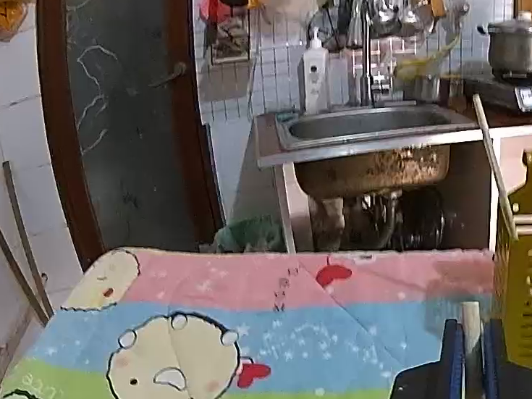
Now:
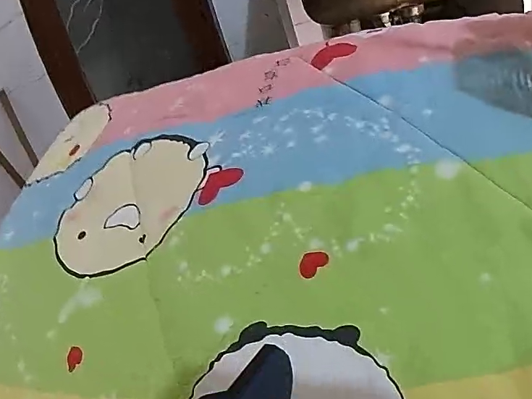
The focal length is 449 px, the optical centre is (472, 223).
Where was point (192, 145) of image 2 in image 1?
[223, 330]
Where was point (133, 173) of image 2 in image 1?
[173, 340]
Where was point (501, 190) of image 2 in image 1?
out of view
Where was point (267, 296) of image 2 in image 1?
out of view
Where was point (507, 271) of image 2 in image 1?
out of view
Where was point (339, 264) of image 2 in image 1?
out of view
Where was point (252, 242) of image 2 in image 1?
out of view
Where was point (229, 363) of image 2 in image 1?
out of view
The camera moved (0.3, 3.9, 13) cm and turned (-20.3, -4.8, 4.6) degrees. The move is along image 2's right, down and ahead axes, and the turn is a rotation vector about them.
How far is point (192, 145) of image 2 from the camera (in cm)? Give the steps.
In image 1: (223, 330)
Lens distortion: too large to triangulate
Depth ≈ 27.9 cm
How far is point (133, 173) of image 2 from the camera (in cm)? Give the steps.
In image 1: (173, 340)
Lens distortion: too large to triangulate
Depth ≈ 26.3 cm
